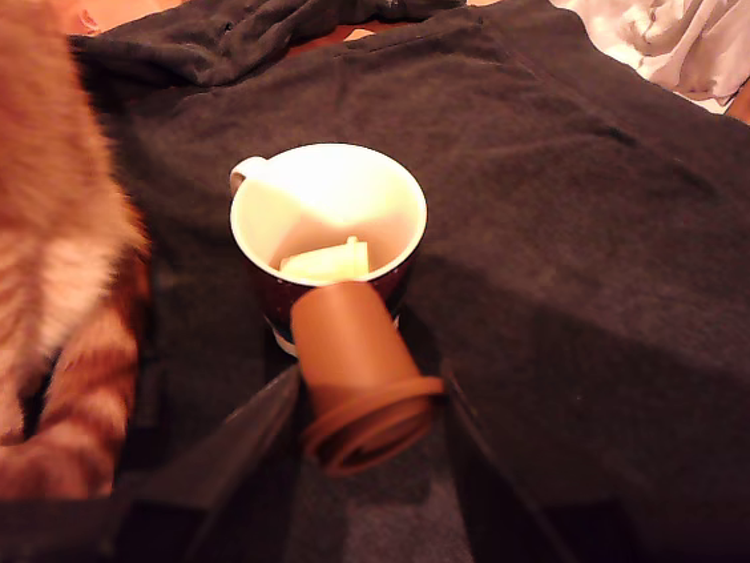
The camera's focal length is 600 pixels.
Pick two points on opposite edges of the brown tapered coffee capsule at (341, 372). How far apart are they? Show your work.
True size ≈ 3.9 cm
Opposite edges: (293, 306), (399, 451)
Size in the image = √((399 − 293)² + (451 − 306)²) = 180 px
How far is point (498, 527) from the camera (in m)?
0.089
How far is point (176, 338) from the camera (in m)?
0.297
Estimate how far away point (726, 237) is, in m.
0.337
